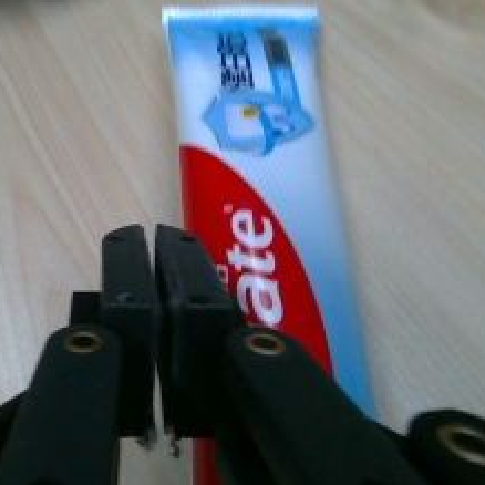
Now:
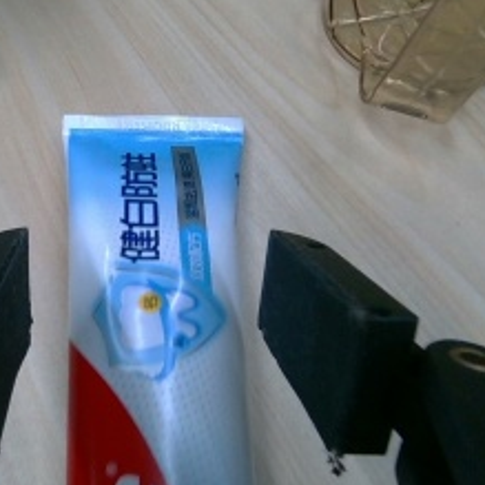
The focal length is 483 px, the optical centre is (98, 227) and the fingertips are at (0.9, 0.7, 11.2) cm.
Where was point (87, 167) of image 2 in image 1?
[186, 39]
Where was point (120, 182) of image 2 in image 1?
[216, 45]
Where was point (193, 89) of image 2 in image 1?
out of view
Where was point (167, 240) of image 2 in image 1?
[260, 76]
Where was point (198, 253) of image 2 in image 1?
[287, 83]
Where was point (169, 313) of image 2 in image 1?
[266, 117]
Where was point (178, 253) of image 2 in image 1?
[270, 83]
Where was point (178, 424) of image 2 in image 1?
[281, 181]
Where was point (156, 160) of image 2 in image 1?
[243, 33]
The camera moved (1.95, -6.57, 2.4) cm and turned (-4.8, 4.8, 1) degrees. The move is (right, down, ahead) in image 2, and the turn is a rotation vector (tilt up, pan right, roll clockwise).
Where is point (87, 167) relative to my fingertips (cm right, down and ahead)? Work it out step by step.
Same point in image 1: (186, 39)
Lens distortion: small
With the camera's turn undone = (186, 39) rotated by (4.8, -4.8, -1) degrees = (143, -8)
Parallax in y = -8 - 167 = -175 px
Pixels from centre = -8 - 227 = -235 px
Depth = (focal length × move down - pixels from centre × move ahead) / parallax = (483 × (-6.57) - (-235) × 2.4) / (-175) = (-3173.31 - (-564)) / (-175) = -2609.31 / (-175) = 14.9 cm
Right of the camera = (x - centre x) × depth / focal length = (87 - 98) × 14.9 / 483 = -0.3 cm
Down from the camera = (y - centre y) × depth / focal length = (167 - 227) × 14.9 / 483 = -1.9 cm
From the fingertips = (right, down, depth) - fingertips = (-0.3, -1.9, 14.9) - (0.9, 0.7, 11.2) = (-1.2, -2.6, 3.7) cm
Between the fingers? no
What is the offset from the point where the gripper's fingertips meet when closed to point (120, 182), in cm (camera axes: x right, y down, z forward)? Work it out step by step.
Same point in image 1: (216, 45)
Lens distortion: small
With the camera's turn undone = (216, 45) rotated by (4.8, -4.8, -1) degrees = (174, -1)
Parallax in y = -1 - 182 = -183 px
Pixels from centre = -1 - 227 = -228 px
Depth = (focal length × move down - pixels from centre × move ahead) / parallax = (483 × (-6.57) - (-228) × 2.4) / (-183) = (-3173.31 - (-547.2)) / (-183) = -2626.11 / (-183) = 14.4 cm
Right of the camera = (x - centre x) × depth / focal length = (120 - 98) × 14.4 / 483 = 0.7 cm
Down from the camera = (y - centre y) × depth / focal length = (182 - 227) × 14.4 / 483 = -1.3 cm
From the fingertips = (right, down, depth) - fingertips = (0.7, -1.3, 14.4) - (0.9, 0.7, 11.2) = (-0.2, -2.0, 3.2) cm
Between the fingers? no
